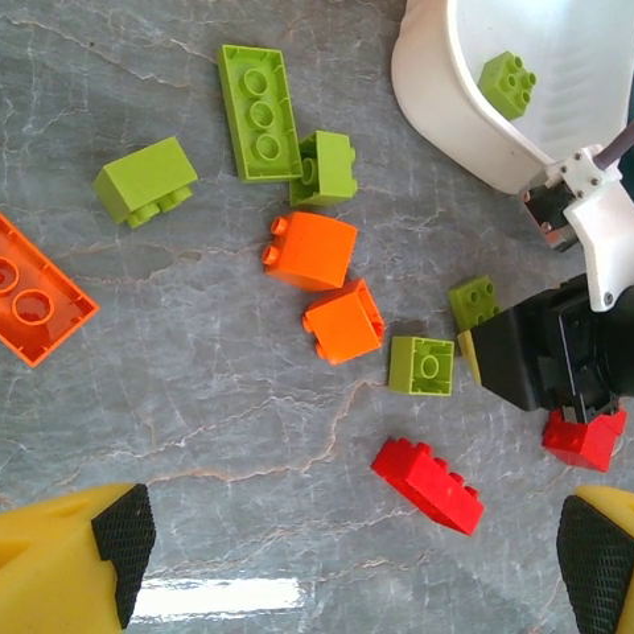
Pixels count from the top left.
Work out how much the end effector should move sideways and vertically to point at the flat orange plate @ (12, 288).
Answer:
12.3 cm left, 0.1 cm up
Determine how far the end effector tips are from the red lego @ (428, 485).
Answer:
19.9 cm
How far does the flat orange plate @ (12, 288) lie from the point of view of this shot?
Answer:
18.5 cm
